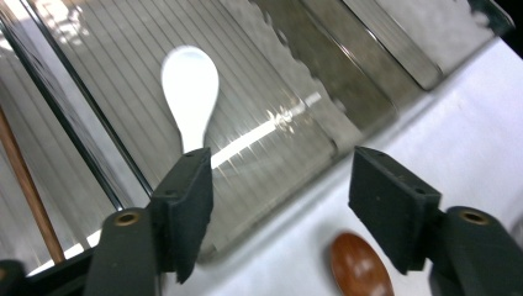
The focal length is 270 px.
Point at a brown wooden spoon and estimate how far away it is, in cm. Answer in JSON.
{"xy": [359, 269], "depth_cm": 18.7}
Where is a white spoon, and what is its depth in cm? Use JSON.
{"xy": [190, 86], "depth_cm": 21.0}
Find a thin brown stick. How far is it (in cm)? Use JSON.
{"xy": [28, 185], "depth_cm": 15.4}
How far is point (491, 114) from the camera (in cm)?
30.9
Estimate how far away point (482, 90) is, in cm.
32.1
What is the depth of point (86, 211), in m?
0.178
